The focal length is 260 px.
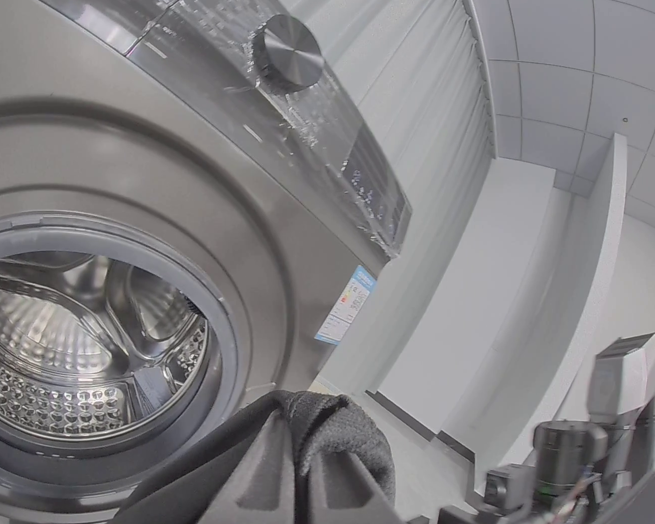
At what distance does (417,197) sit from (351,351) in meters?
1.048

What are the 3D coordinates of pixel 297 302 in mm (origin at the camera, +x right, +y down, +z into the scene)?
(-33, 45, 281)

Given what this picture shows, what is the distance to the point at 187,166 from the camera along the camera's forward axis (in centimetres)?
16.2

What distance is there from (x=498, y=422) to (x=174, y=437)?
248.9 centimetres

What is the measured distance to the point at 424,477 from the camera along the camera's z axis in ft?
4.215

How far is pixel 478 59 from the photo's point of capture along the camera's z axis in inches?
67.49

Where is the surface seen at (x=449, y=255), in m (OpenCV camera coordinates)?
(1.168, -0.070, 2.395)

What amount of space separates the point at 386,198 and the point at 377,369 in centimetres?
209.8

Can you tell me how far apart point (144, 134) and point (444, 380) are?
8.311 ft

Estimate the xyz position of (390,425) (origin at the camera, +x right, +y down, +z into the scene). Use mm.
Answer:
(539, 1318, 1882)

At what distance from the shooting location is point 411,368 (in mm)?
2242

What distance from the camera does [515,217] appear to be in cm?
234.2

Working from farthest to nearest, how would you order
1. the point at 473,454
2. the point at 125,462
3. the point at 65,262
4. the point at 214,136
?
the point at 473,454
the point at 65,262
the point at 125,462
the point at 214,136

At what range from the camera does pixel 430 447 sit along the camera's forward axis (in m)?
1.803

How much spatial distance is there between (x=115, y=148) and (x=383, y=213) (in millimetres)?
283

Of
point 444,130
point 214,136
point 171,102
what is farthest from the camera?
point 444,130

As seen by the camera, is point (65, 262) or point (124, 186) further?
point (65, 262)

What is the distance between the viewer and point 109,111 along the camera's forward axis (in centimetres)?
10.8

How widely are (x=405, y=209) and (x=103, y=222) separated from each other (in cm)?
35.9

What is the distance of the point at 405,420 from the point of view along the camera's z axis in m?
2.094

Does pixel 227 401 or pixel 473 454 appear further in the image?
pixel 473 454

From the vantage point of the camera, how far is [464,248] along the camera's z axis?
2.445 meters
